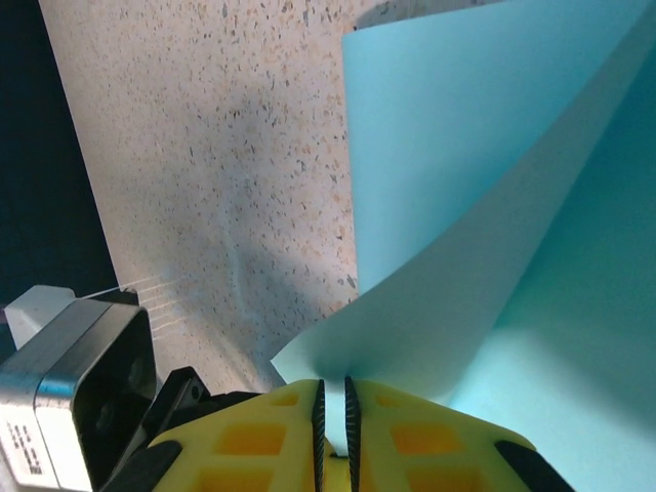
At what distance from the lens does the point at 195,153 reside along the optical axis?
223 mm

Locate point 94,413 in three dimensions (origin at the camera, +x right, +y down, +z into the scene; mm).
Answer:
(-65, 45, 110)

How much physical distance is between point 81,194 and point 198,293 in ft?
1.272

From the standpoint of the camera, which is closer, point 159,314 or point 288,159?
point 288,159

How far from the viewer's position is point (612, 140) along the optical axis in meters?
0.068

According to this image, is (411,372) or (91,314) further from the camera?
(91,314)

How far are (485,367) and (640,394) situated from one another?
0.106ft

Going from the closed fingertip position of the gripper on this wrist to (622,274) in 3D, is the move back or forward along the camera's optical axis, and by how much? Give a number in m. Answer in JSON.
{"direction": "back", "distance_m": 0.020}

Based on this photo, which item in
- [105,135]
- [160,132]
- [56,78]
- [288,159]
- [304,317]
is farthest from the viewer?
[56,78]

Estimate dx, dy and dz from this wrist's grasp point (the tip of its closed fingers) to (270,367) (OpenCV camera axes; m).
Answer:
(-0.034, 0.031, 0.130)

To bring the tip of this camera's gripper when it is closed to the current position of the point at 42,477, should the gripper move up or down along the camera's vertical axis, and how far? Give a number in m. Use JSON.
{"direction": "down", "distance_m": 0.028}

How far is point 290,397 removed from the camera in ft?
0.259

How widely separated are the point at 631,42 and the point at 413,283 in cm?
5.3

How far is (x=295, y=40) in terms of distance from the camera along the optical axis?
13.0 centimetres

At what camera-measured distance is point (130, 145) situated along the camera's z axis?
0.324 meters

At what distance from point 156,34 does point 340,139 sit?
0.161m

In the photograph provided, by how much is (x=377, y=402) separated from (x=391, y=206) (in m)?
0.057

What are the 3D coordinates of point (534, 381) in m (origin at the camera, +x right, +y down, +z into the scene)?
(0.048, 0.031, 0.093)

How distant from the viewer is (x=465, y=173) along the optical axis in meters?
0.092

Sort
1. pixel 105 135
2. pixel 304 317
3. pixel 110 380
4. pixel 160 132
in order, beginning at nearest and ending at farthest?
1. pixel 110 380
2. pixel 304 317
3. pixel 160 132
4. pixel 105 135

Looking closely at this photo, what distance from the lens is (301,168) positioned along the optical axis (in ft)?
0.483

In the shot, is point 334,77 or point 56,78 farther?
point 56,78

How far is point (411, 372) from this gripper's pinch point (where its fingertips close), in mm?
20

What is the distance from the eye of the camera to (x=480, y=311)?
89 mm

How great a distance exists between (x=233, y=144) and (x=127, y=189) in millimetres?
240

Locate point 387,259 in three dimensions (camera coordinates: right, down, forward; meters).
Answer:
(0.018, 0.003, 0.122)

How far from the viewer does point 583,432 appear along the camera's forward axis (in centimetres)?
8.7
